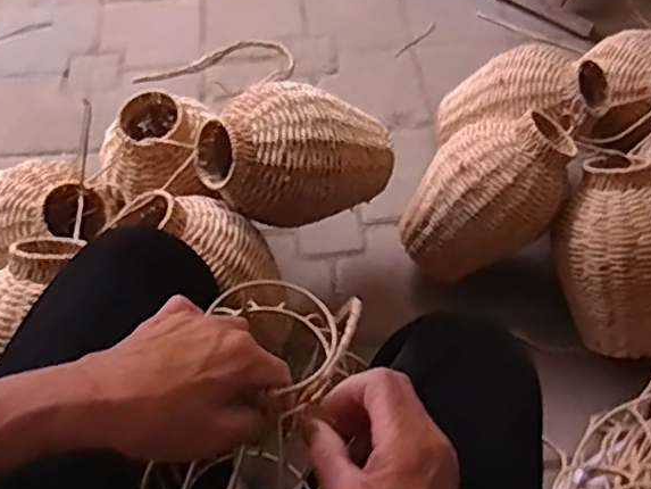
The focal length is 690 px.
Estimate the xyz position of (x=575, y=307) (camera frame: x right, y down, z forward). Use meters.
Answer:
(0.339, 0.085, 0.923)

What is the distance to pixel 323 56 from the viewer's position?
1346 mm

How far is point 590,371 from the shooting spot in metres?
0.974

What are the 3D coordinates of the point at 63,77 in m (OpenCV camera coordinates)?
(-0.489, -0.313, 1.306)

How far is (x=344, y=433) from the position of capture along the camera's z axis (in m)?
0.406

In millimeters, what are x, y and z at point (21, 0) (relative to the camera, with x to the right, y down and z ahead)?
(-617, -497, 1417)

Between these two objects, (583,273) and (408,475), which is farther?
(583,273)

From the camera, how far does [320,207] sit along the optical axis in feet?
2.791

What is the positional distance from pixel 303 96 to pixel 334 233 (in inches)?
12.10

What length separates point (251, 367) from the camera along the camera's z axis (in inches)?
14.14

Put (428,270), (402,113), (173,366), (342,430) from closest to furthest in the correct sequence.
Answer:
(173,366), (342,430), (428,270), (402,113)

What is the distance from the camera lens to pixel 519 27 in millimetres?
1372

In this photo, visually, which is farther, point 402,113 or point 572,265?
point 402,113

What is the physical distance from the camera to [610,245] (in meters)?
0.843

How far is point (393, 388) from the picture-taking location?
37.3cm

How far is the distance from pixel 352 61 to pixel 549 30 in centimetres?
40.6

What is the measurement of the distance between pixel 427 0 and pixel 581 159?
2.207ft

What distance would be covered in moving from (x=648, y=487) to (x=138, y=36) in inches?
45.66

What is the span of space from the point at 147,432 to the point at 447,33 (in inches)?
47.50

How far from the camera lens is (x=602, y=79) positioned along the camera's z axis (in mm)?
973

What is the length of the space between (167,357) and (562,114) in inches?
30.57

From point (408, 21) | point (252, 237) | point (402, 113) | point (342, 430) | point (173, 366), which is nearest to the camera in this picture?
point (173, 366)

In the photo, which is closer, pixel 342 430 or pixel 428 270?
pixel 342 430
